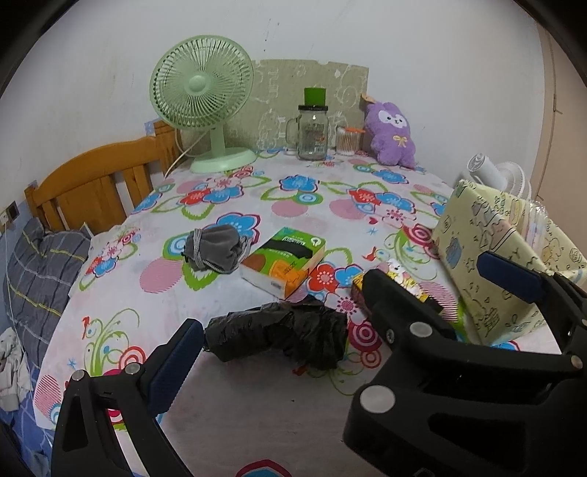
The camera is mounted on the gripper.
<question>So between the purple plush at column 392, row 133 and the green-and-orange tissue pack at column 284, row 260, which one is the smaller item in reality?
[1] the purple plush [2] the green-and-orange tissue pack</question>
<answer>2</answer>
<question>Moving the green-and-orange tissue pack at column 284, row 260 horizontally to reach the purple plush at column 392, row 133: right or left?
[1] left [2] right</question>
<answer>2</answer>
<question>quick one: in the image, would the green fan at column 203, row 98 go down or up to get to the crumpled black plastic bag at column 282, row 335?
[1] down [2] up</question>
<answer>1</answer>
